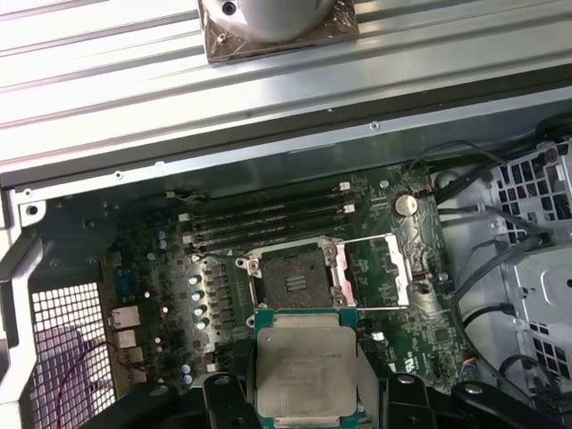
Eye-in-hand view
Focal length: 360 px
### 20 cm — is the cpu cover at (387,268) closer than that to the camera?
no

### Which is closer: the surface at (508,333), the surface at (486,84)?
the surface at (486,84)

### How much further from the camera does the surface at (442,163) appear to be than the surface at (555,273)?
approximately 10.2 cm

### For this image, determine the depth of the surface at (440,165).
approximately 34.6 cm

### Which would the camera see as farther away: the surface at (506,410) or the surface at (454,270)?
the surface at (454,270)

